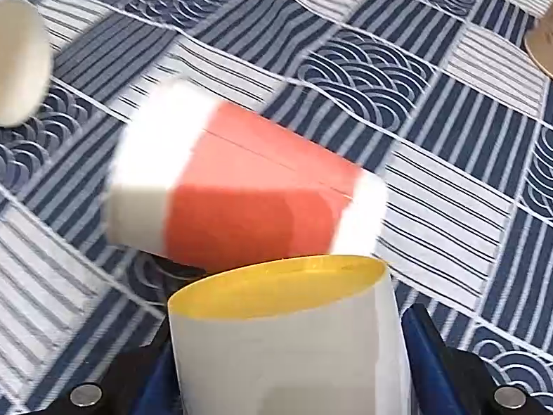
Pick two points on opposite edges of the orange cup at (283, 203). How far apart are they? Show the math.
True span ≈ 9.3 cm
Endpoints: (116, 151), (379, 233)
Span in the image = √((379 - 116)² + (233 - 151)²) = 275 px
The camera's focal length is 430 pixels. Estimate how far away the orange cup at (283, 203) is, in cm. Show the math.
Depth = focal length × true span / span in the image = 430 × 9.3 / 275 = 14.5 cm
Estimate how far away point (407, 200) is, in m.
0.213
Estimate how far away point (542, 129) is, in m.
0.249
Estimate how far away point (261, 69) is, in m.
0.251
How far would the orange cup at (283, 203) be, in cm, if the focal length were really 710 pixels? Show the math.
Depth = focal length × true span / span in the image = 710 × 9.3 / 275 = 24.0 cm
